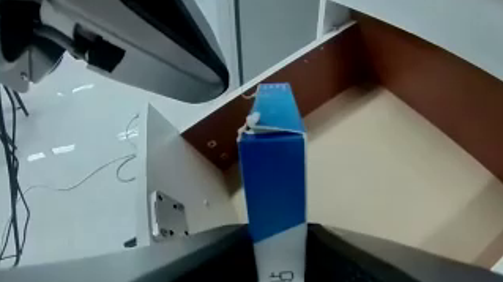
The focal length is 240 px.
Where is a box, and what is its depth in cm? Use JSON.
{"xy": [273, 137], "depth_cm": 8.4}
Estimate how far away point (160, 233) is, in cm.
14.0
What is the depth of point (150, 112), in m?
0.25
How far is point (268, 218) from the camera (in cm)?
9.3
